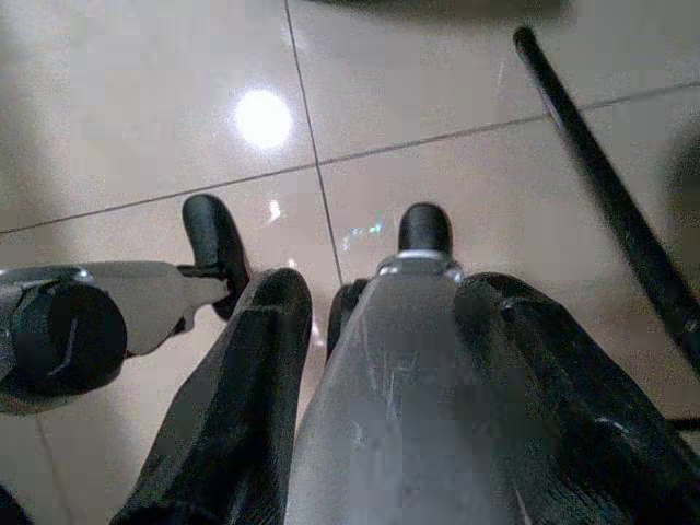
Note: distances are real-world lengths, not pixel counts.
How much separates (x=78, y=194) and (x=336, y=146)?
39.1 centimetres

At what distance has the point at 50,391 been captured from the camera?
28.1cm

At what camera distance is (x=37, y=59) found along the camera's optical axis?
0.633 metres

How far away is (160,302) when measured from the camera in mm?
424

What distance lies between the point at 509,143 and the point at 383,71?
0.185m

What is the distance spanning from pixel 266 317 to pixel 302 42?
0.589 m

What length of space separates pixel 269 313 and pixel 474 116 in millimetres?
548

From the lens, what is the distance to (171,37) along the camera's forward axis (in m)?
0.602

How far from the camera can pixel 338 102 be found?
588 mm

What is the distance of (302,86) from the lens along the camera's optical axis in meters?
0.592

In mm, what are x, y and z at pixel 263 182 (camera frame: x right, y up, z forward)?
(-120, 105, 617)

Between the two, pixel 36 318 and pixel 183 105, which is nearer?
pixel 36 318

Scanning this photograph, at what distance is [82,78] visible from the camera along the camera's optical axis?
0.626m

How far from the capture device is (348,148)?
59.5cm

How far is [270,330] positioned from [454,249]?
1.832ft

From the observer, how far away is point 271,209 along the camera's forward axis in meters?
0.621

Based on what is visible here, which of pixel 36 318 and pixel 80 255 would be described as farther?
pixel 80 255

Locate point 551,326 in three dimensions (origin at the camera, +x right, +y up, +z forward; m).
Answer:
(0.033, -0.011, 0.072)

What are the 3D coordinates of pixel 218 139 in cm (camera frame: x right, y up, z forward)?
(-18.2, 16.4, 61.5)

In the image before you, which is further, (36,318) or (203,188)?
(203,188)

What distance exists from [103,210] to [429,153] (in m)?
0.478
